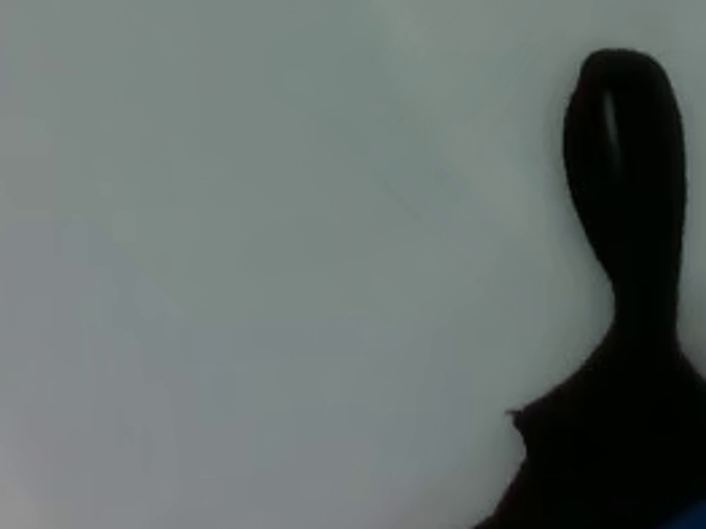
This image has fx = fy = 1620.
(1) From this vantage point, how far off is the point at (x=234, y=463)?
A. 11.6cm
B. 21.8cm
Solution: B
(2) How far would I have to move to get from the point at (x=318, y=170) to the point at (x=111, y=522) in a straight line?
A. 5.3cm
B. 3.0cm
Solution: A
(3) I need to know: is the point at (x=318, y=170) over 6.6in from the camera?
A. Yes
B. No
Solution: A
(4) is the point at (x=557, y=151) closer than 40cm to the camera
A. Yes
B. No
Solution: A
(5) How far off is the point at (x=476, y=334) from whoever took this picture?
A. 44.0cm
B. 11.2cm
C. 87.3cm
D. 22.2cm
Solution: D
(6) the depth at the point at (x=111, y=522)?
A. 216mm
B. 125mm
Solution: A
